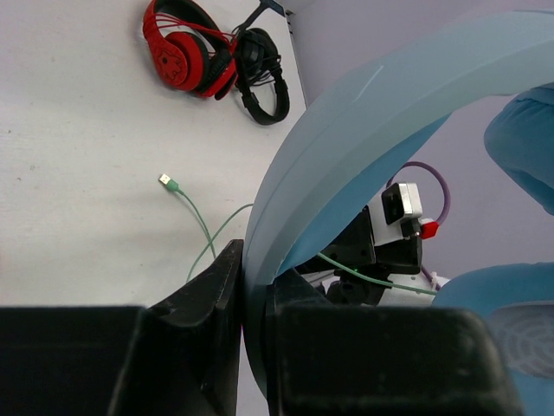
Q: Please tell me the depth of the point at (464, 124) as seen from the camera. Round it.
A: Along the camera's viewing axis, the point at (464, 124) is 29 inches out.
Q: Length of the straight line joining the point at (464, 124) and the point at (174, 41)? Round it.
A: The point at (464, 124) and the point at (174, 41) are 24 inches apart.
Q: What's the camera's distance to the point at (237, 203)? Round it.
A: The point at (237, 203) sits 25 inches from the camera.
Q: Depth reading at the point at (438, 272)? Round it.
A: From where the picture was taken, the point at (438, 272) is about 31 inches away.
